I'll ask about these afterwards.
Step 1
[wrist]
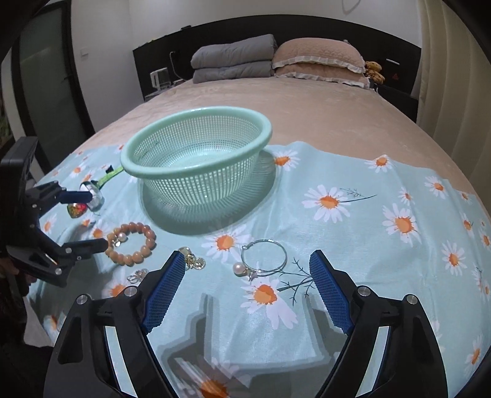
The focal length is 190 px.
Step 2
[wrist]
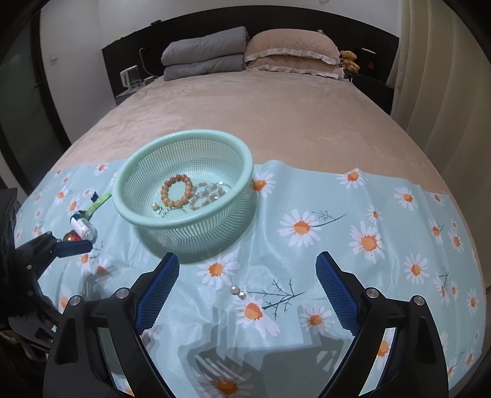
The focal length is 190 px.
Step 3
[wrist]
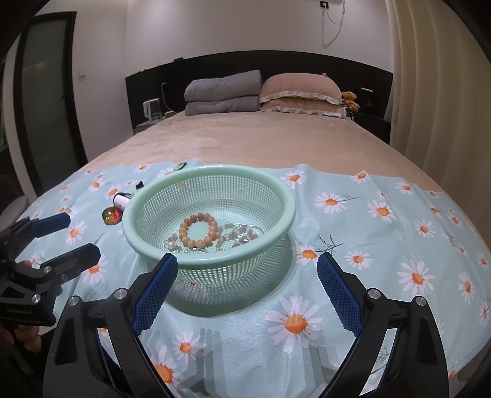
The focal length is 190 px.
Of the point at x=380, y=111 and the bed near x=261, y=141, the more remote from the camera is the point at x=380, y=111.
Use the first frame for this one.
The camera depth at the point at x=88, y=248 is 5 inches.
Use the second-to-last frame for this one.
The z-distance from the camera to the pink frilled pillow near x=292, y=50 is 35 inches.
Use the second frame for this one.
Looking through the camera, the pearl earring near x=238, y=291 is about 8 inches away.
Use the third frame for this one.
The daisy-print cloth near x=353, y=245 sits 10 inches from the camera.
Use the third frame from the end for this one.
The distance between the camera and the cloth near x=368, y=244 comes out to 7 inches.
